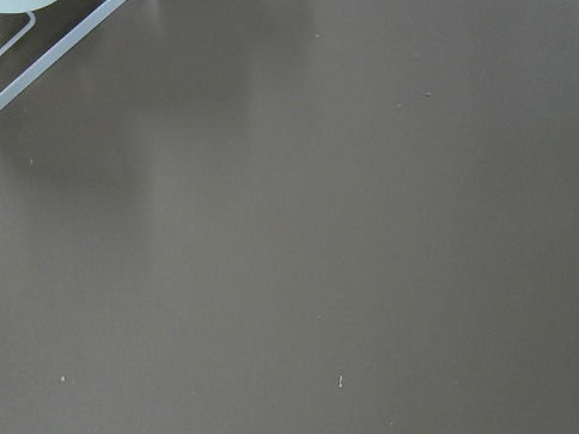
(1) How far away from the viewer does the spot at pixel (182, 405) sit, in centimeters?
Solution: 37.7
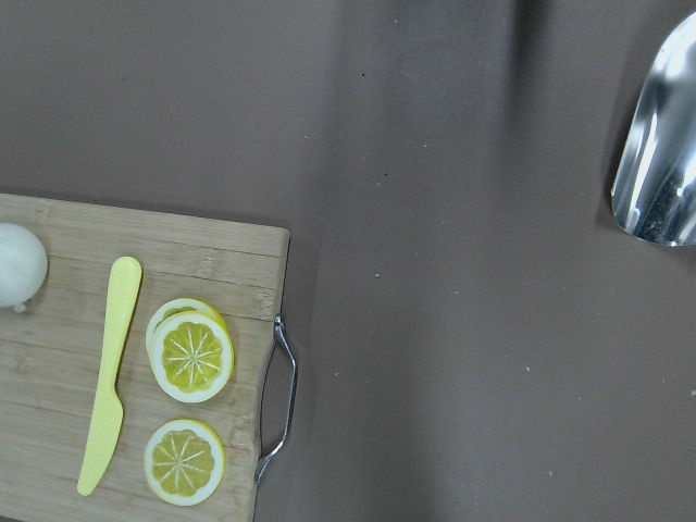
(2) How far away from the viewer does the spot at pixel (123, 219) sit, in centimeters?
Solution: 37.1
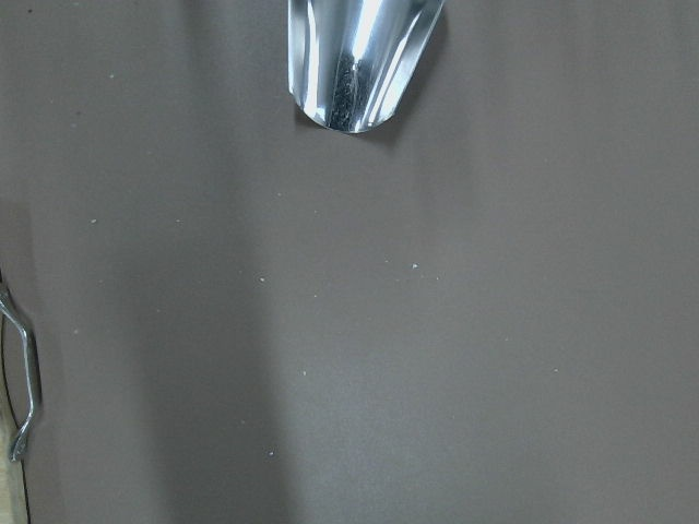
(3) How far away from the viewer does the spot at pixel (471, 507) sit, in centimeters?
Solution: 34.8
